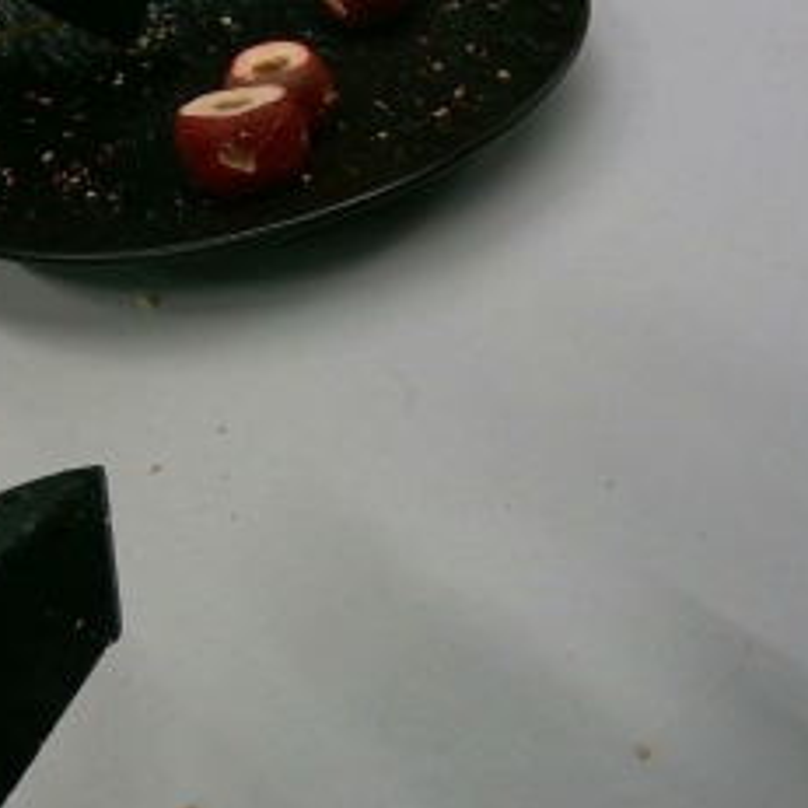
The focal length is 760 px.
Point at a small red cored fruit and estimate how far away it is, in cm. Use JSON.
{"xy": [239, 127], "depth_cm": 17.3}
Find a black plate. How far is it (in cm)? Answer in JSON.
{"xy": [33, 173], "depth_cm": 20.8}
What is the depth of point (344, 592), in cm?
13.4
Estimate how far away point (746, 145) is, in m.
0.197
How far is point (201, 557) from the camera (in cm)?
14.2
